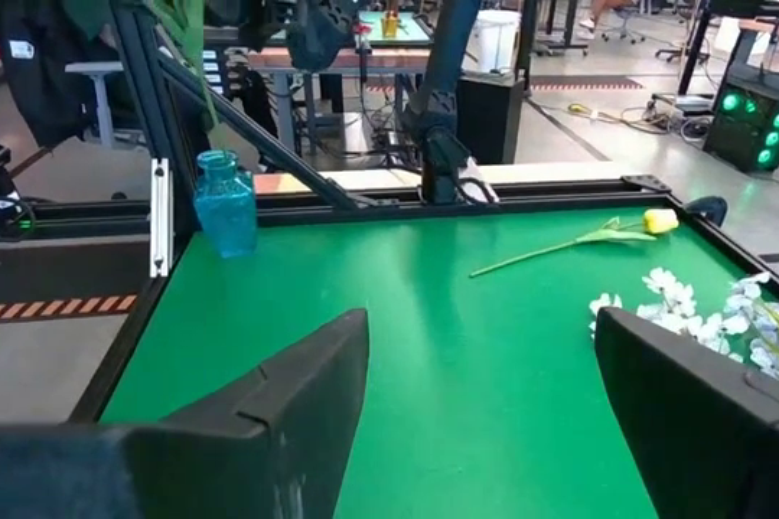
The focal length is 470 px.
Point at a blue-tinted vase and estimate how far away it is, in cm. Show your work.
Position in the image: (224, 196)
Endpoints: (220, 151), (229, 257)
Span in the image = √((229 − 220)² + (257 − 151)²) = 106 px
Real span ≈ 13.3 cm
Distance from the camera = focal length × real span / span in the image = 470 × 13.3 / 106 = 59.0 cm
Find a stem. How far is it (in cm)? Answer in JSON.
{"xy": [557, 247], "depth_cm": 63.4}
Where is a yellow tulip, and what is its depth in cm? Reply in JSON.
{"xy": [659, 218], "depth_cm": 65.9}
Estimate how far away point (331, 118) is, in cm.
300.5
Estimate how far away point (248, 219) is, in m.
0.576
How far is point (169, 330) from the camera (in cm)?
48.4
